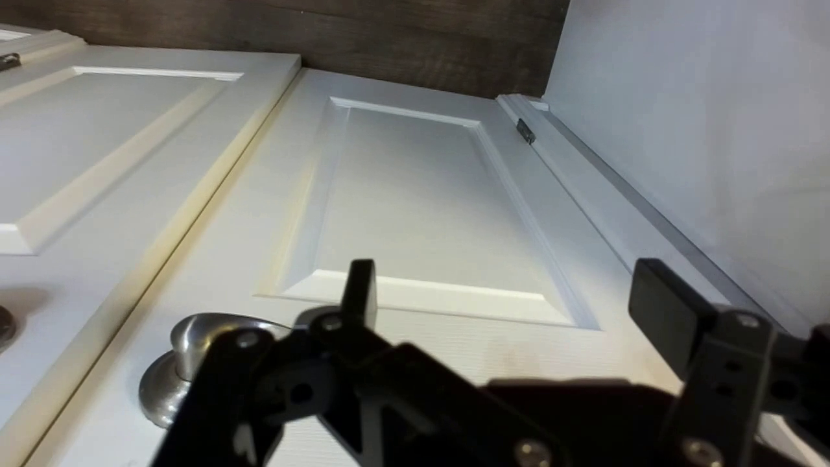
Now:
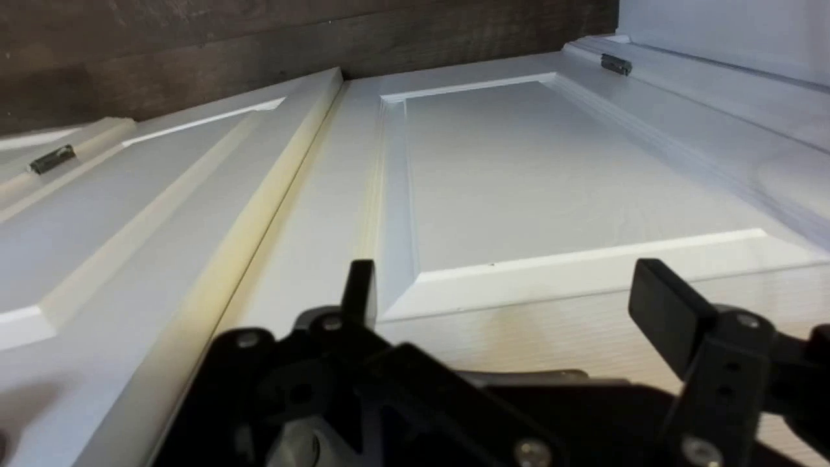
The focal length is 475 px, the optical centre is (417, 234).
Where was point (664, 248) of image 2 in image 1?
[482, 293]
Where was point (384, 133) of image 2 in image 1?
[324, 138]
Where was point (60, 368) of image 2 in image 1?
[47, 280]
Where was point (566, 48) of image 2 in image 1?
[498, 99]
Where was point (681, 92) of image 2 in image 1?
[557, 174]
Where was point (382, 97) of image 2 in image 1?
[332, 98]
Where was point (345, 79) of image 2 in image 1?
[302, 66]
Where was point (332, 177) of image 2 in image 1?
[270, 168]
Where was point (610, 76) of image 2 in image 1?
[517, 141]
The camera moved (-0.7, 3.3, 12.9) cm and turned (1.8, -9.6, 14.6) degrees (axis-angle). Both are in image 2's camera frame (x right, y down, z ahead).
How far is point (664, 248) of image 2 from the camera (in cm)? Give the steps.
Same point in image 1: (482, 293)
Lens distortion: small
Corrected for the turn = (482, 293) rotated by (-1.8, 9.6, -14.6) degrees = (581, 281)
Disparity in x = 581 - 664 = -83 px
Pixels from centre = 581 - 417 = 164 px
Depth = (focal length * move right - pixels from centre * move ahead) / disparity = (475 * (-0.7) - 164 * 12.9) / (-83) = (-332.5 - 2115.6) / (-83) = -2448.1 / (-83) = 29.5 cm
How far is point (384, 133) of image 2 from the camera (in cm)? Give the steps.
Same point in image 1: (324, 138)
Lens distortion: small
Corrected for the turn = (324, 138) rotated by (-1.8, 9.6, -14.6) degrees = (386, 171)
Disparity in y = 171 - 133 = 38 px
Pixels from centre = 171 - 234 = -63 px
Depth = (focal length * move down - pixels from centre * move ahead) / disparity = (475 * 3.3 - (-63) * 12.9) / 38 = (1567.5 - (-812.7)) / 38 = 2380.2 / 38 = 62.6 cm
